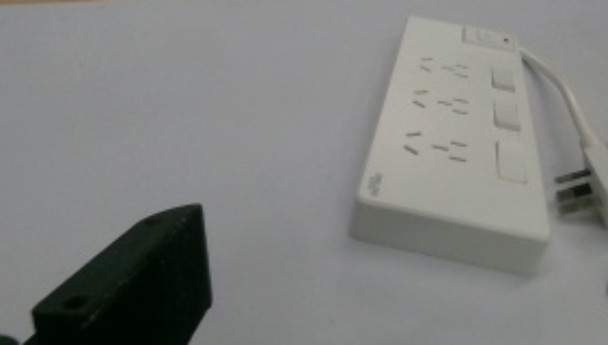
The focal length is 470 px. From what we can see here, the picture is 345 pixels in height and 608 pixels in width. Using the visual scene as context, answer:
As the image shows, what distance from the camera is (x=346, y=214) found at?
223 mm

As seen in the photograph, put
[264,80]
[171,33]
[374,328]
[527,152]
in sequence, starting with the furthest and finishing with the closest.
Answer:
[171,33]
[264,80]
[527,152]
[374,328]

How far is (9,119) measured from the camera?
0.271 metres

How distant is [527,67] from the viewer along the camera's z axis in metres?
0.354

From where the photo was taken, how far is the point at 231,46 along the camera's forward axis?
0.351 metres

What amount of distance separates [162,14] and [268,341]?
0.984 feet

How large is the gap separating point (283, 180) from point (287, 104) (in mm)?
72

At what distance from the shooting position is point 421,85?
272mm

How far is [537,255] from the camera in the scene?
0.621 feet

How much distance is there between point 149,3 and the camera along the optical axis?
401mm

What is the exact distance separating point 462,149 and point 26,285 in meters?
0.196

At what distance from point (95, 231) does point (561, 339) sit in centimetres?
19.9

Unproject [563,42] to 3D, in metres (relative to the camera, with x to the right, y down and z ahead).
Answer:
(0.233, -0.117, 0.399)

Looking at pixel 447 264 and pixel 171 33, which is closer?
pixel 447 264

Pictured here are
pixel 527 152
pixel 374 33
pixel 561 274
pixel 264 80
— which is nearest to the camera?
pixel 561 274

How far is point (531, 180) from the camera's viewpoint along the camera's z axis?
0.211 m

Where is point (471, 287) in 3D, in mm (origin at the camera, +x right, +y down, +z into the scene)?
(72, 50, 192)

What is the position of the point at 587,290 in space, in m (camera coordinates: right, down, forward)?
(0.126, 0.052, 0.192)

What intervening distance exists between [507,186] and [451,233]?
0.126 ft

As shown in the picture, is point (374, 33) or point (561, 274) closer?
point (561, 274)

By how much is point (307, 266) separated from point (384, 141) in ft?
0.242

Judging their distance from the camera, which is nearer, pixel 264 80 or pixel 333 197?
pixel 333 197

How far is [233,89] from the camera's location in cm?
30.6
